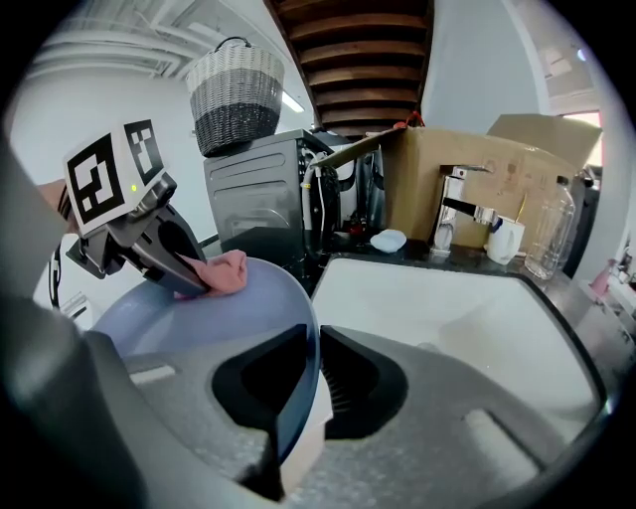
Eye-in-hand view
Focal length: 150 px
- What distance is the point at (265, 313) from the camera at? Use cm. Answer in JSON.
- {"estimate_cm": 15.1}
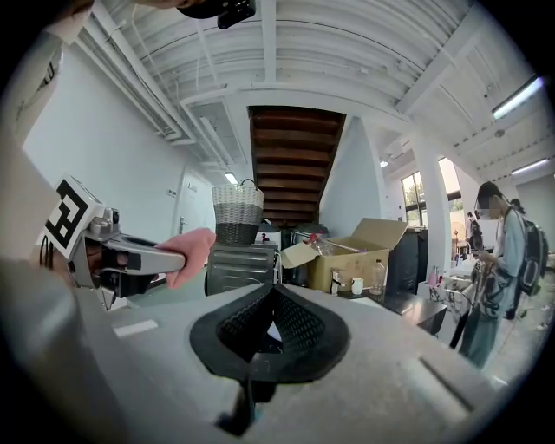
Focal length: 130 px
- What distance is the point at (272, 274) from the camera at? Use cm. Answer in JSON.
- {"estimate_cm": 90.3}
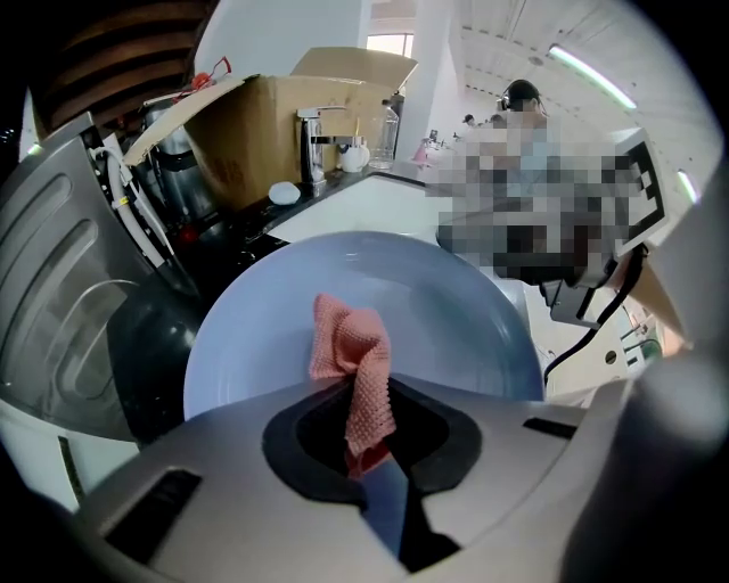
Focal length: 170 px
- What distance is the point at (293, 295) from the camera at? Use cm. Answer in JSON.
- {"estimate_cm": 14.5}
